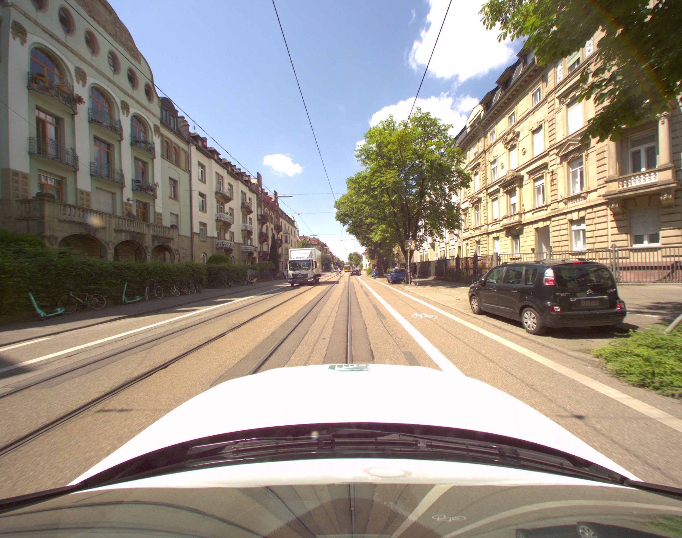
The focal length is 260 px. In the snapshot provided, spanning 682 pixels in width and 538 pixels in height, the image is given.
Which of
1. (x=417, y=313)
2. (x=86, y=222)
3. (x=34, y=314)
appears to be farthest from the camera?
(x=86, y=222)

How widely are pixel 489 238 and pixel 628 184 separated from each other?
13781 mm

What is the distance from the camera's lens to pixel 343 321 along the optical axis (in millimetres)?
7154

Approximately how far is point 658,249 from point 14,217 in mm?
32363

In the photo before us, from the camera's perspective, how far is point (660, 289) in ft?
34.3

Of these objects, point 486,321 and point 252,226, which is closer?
point 486,321

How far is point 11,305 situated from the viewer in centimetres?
846

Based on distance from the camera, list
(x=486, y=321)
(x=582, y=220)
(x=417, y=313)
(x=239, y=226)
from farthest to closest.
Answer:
(x=239, y=226) > (x=582, y=220) > (x=417, y=313) > (x=486, y=321)

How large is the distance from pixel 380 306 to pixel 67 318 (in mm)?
11352

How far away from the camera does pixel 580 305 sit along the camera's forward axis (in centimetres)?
518

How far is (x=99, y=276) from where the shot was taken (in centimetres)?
1137

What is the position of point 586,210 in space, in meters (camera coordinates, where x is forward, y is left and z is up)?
(15.68, -14.77, 3.47)

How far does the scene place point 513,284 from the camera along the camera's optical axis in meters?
6.27

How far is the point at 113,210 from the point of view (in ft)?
60.6

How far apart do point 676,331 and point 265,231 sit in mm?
54096

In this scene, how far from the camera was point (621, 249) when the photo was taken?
13.9m

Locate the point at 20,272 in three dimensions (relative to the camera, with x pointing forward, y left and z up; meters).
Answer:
(8.58, 10.92, -0.18)

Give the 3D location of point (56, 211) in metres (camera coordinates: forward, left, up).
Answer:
(13.32, 15.07, 2.88)

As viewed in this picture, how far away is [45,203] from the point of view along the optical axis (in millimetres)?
12833

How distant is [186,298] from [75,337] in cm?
841

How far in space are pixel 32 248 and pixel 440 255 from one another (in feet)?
137

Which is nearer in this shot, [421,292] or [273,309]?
[273,309]
